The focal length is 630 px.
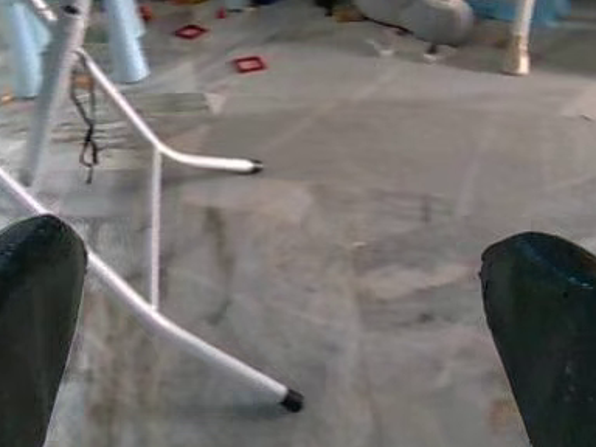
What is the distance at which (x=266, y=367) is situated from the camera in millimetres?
923

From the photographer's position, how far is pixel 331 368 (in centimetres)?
92.4

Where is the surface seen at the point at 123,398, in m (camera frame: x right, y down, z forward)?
(-0.252, 0.252, 0.881)

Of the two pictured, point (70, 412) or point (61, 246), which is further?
point (70, 412)

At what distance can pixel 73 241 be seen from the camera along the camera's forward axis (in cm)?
9.6

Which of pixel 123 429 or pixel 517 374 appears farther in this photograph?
pixel 123 429

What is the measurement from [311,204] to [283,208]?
2.13 inches

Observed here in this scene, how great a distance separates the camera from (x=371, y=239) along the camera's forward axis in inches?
44.23

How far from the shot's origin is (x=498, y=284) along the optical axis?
10.1 cm

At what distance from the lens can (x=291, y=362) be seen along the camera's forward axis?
3.053ft

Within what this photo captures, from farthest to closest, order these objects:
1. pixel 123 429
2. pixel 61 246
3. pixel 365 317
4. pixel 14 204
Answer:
pixel 365 317 > pixel 123 429 > pixel 14 204 > pixel 61 246

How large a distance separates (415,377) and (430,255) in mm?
250

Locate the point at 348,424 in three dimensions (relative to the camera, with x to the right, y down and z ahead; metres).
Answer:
(0.067, 0.275, 0.864)

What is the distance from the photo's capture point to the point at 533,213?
46.54 inches

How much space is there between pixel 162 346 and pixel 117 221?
12.50 inches

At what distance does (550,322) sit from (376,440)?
81.7cm

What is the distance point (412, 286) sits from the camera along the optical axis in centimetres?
104.5

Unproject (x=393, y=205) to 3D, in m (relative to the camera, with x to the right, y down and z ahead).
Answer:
(0.174, -0.032, 1.192)

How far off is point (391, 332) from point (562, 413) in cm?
90.8

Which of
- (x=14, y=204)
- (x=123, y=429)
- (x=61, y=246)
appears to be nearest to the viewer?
(x=61, y=246)

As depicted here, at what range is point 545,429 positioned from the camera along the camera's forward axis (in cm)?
8.7

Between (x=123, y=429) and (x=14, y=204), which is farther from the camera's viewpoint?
(x=123, y=429)

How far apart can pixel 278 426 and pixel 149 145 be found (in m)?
0.530
